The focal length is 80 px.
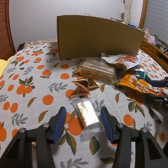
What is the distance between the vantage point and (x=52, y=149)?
82 mm

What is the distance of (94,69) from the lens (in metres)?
0.171

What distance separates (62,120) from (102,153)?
7.2cm

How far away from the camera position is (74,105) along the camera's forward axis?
134 millimetres

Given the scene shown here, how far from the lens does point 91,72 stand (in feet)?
0.570

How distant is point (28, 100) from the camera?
13.0 centimetres

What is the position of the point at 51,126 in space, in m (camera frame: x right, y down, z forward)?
(-0.034, 0.043, 0.074)

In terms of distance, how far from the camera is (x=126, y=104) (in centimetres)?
14.1

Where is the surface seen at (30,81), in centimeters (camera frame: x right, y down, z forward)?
(-12.1, -0.8, 16.2)

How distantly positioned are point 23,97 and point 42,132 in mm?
106

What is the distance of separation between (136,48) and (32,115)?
379mm

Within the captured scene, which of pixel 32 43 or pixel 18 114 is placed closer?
pixel 18 114

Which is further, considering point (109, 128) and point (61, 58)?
point (61, 58)

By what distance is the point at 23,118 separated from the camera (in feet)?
0.344

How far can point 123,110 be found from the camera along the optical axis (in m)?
0.133

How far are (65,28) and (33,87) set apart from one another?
0.149m
